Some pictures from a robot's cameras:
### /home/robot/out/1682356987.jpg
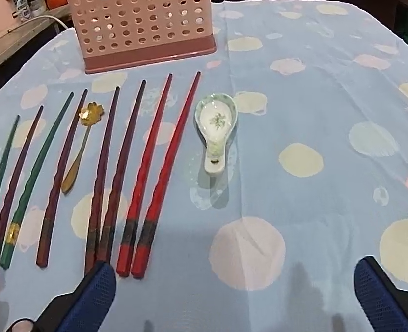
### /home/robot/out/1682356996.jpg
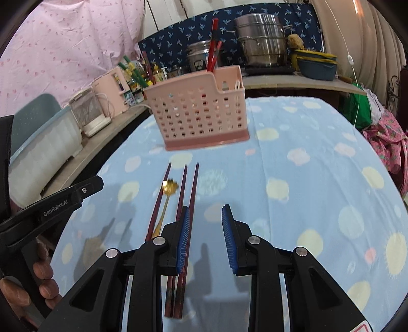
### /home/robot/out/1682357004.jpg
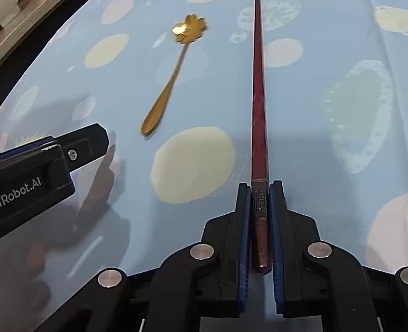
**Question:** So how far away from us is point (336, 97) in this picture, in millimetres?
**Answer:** 142 millimeters

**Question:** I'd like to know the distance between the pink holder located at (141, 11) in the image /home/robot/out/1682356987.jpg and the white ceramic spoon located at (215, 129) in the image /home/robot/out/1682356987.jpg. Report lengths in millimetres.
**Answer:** 198 millimeters

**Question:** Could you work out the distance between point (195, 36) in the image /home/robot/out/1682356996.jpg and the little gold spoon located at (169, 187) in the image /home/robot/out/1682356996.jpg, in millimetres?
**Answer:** 1206 millimeters

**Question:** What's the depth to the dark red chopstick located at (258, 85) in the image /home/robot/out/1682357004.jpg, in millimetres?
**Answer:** 160 millimeters

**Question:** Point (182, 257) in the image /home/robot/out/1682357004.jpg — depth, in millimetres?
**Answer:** 79 millimeters

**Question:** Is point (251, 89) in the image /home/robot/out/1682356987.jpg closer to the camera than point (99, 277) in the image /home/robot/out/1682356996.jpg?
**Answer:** no

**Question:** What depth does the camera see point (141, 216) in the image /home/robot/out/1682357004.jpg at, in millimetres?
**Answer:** 148 millimeters

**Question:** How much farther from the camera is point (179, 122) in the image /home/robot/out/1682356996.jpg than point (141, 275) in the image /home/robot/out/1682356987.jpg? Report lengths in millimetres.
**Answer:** 124 millimeters

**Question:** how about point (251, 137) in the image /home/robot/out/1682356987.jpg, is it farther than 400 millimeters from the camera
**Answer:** no

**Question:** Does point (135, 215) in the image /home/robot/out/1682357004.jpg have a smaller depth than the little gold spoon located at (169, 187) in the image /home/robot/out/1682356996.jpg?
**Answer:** yes

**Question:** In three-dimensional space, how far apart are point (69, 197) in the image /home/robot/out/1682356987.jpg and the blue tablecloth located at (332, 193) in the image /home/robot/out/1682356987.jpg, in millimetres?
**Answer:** 203 millimeters

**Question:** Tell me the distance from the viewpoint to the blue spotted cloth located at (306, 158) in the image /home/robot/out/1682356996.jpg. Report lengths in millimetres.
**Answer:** 224 millimeters

